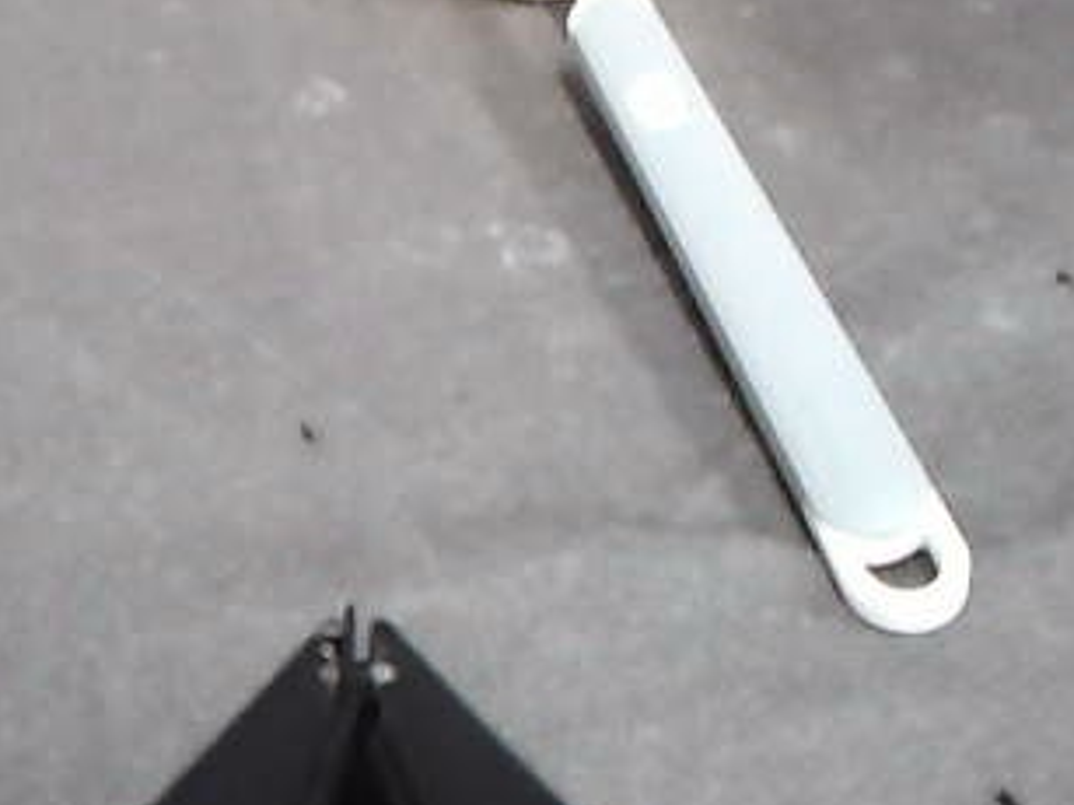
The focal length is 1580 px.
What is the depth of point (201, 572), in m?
0.25
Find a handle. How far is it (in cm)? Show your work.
Position in the image: (862, 484)
Endpoints: (716, 334), (816, 284)
Span in pixels = sqrt((816 - 716)**2 + (334 - 284)**2) = 112 px
Physical span ~ 1.9 cm
Depth = focal length * physical span / span in pixels = 1580 * 1.9 / 112 = 26.8 cm
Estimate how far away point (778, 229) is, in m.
0.29
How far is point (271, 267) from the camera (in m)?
0.32
